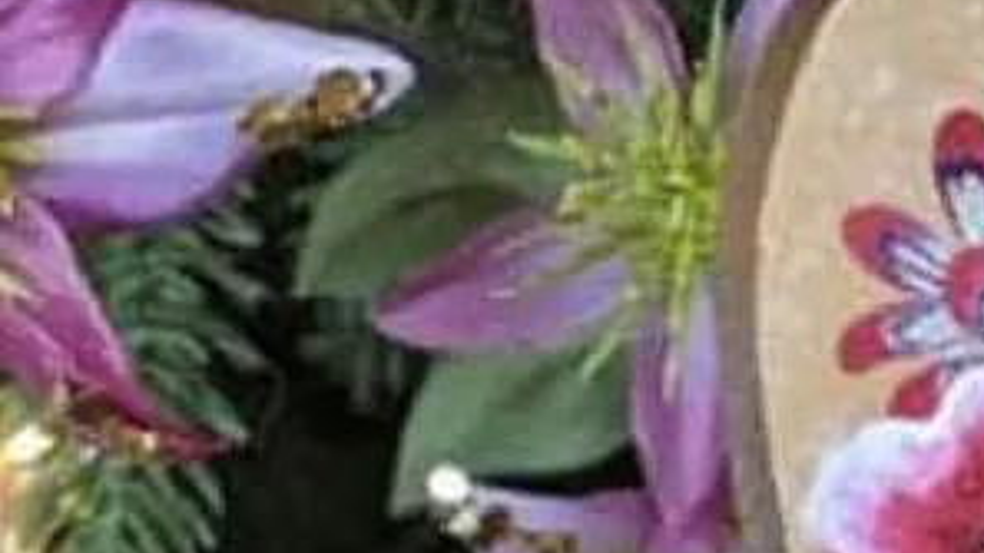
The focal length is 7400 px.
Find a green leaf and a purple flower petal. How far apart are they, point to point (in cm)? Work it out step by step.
Green leaf: at (425, 187), depth ≈ 70.5 cm
Purple flower petal: at (193, 107), depth ≈ 64.8 cm
Offset in the image plane ≈ 2.0 cm
Depth offset = 70.5 - 64.8 = 5.7 cm
Straight-line distance = sqrt(offset in the image plane^2 + depth offset^2) = sqrt(2.0^2 + 5.7^2) = 6.0 cm
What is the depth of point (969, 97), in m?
0.651
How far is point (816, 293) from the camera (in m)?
0.637
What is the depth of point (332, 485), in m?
0.815
